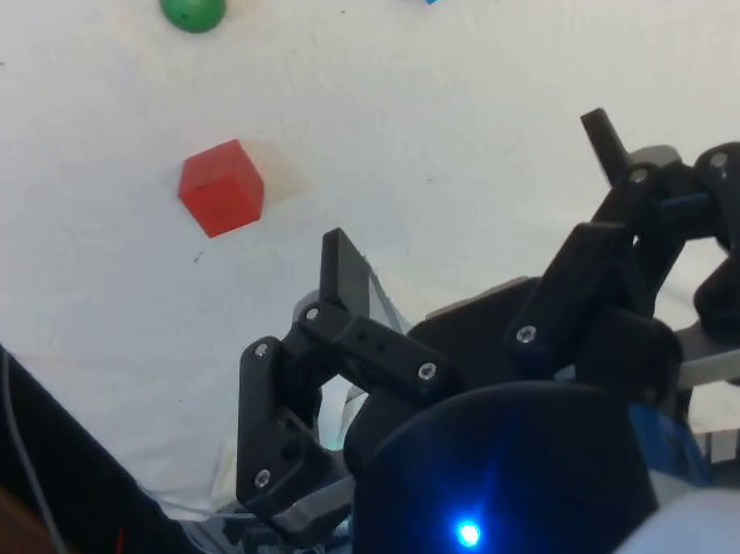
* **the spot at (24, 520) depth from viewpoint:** 40 inches
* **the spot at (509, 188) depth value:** 26 inches
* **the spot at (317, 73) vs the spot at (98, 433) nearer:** the spot at (317, 73)
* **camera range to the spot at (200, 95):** 23 inches
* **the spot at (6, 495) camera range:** 39 inches
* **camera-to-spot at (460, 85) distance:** 23 inches
